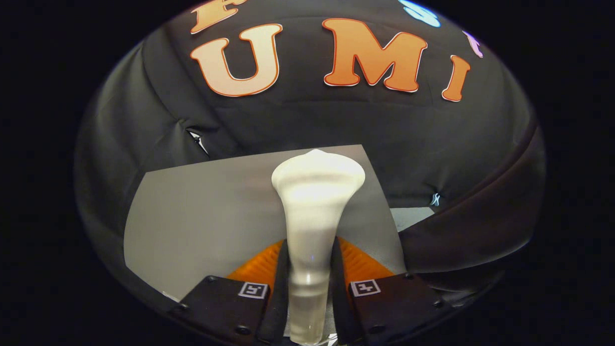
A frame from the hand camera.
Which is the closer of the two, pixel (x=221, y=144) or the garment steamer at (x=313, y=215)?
The garment steamer at (x=313, y=215)
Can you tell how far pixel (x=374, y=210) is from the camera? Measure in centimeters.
18.2 cm
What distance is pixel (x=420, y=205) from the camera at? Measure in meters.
1.052 m
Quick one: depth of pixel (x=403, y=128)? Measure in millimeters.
597 mm
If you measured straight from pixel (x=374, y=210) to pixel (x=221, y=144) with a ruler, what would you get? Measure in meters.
0.887 m
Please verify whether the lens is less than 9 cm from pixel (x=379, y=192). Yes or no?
No
